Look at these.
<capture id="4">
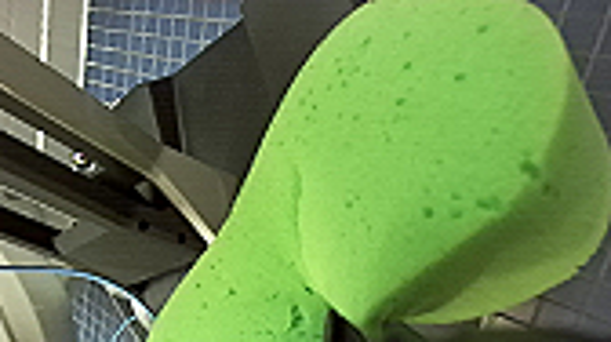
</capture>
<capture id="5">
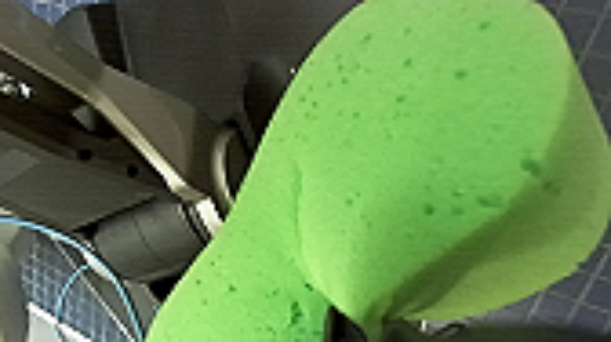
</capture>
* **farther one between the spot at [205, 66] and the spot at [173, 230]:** The spot at [205, 66]
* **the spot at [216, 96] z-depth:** 34cm
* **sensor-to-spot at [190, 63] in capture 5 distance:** 36cm
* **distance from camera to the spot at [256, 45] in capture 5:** 31cm
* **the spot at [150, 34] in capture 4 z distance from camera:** 81cm
